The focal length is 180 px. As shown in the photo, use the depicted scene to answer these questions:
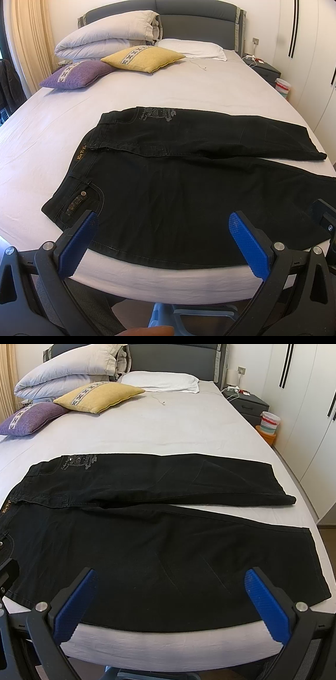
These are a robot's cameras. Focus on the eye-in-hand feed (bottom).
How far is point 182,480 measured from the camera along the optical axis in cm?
39.8

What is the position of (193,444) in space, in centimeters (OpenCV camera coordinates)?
(8.8, -23.5, 59.5)

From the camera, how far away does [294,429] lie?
1338mm

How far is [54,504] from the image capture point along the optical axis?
13.43 inches

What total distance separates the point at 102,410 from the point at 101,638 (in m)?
0.97

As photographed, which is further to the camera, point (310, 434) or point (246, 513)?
point (310, 434)

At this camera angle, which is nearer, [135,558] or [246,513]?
[135,558]

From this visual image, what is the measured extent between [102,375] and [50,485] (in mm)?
1330

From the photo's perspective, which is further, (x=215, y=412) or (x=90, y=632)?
(x=215, y=412)

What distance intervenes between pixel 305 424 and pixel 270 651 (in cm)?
180.4

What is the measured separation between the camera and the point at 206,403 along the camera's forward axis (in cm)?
102.3

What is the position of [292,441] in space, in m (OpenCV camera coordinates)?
(1.258, -0.730, 1.419)

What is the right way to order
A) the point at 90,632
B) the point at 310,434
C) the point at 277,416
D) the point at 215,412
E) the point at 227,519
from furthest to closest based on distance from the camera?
1. the point at 277,416
2. the point at 310,434
3. the point at 215,412
4. the point at 227,519
5. the point at 90,632

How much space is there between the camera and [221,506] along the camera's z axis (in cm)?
37.5

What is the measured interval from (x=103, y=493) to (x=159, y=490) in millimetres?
117

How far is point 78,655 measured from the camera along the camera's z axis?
0.18 m

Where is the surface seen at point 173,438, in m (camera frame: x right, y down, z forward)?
(0.020, -0.270, 0.622)

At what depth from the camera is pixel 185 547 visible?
29.2cm

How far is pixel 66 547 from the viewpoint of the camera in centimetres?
27.6

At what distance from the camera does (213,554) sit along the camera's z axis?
0.29 metres

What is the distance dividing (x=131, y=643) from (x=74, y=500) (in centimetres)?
29.7

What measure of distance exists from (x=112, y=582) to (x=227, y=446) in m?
0.59

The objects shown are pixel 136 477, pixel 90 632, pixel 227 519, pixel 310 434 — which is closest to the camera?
pixel 90 632
